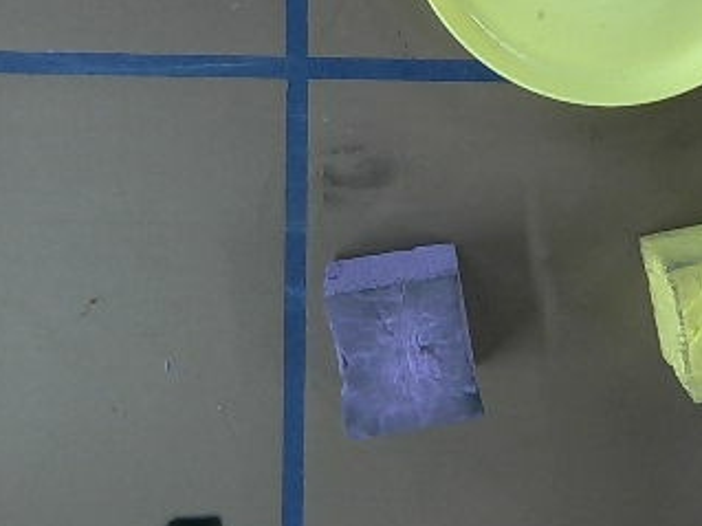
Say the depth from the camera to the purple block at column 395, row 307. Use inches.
Around 16.3 in.
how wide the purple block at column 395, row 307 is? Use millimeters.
Around 54 mm across.
